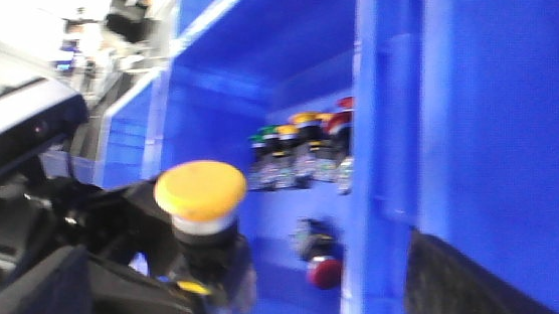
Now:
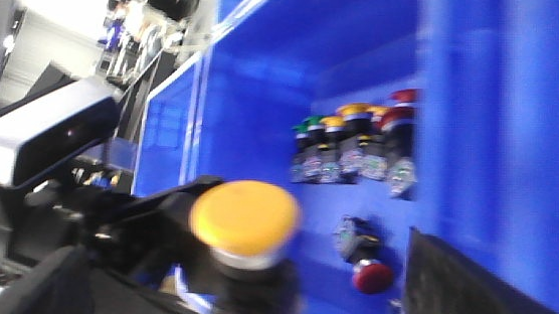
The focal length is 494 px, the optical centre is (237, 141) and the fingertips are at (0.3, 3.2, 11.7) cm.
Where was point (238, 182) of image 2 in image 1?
[194, 162]
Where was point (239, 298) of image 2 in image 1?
[195, 264]
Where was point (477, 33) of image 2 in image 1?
[399, 38]
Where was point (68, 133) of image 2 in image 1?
[37, 129]
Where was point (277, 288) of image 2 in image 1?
[229, 252]
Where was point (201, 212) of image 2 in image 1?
[161, 185]
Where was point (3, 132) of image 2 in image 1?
out of view
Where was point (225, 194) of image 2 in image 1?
[183, 171]
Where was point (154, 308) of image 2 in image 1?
[118, 279]
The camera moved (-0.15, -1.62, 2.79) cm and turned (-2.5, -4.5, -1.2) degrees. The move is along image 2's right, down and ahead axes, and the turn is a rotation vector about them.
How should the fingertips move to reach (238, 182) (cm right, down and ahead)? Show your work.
In image 1: (194, 162)
Lens distortion: small
With the camera's turn undone = (194, 162) rotated by (2.5, 4.5, 1.2) degrees = (233, 140)
Shift in y = 140 - 182 = -42 px
Pixels from centre = 140 - 141 = -1 px
Depth = (focal length * move down - pixels from centre * move ahead) / shift = (494 * (-1.62) - (-1) * 2.79) / (-42) = (-800.28 - (-2.79)) / (-42) = -797.49 / (-42) = 19.0 cm
Right of the camera = (x - centre x) * depth / focal length = (238 - 237) * 19.0 / 494 = 0.0 cm
Down from the camera = (y - centre y) * depth / focal length = (182 - 141) * 19.0 / 494 = 1.6 cm
Offset = (right, down, depth) - fingertips = (0.0, 1.6, 19.0) - (0.3, 3.2, 11.7) = (-0.3, -1.6, 7.3) cm
Between the fingers? no
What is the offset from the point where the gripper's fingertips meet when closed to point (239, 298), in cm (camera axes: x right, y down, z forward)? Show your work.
In image 1: (195, 264)
Lens distortion: small
With the camera's turn undone = (195, 264) rotated by (2.5, 4.5, 1.2) degrees = (232, 240)
Shift in y = 240 - 298 = -58 px
Pixels from centre = 240 - 141 = 99 px
Depth = (focal length * move down - pixels from centre * move ahead) / shift = (494 * (-1.62) - 99 * 2.79) / (-58) = (-800.28 - 276.21) / (-58) = -1076.49 / (-58) = 18.6 cm
Right of the camera = (x - centre x) * depth / focal length = (239 - 237) * 18.6 / 494 = 0.1 cm
Down from the camera = (y - centre y) * depth / focal length = (298 - 141) * 18.6 / 494 = 5.9 cm
Offset = (right, down, depth) - fingertips = (0.1, 5.9, 18.6) - (0.3, 3.2, 11.7) = (-0.2, 2.7, 6.9) cm
Between the fingers? no
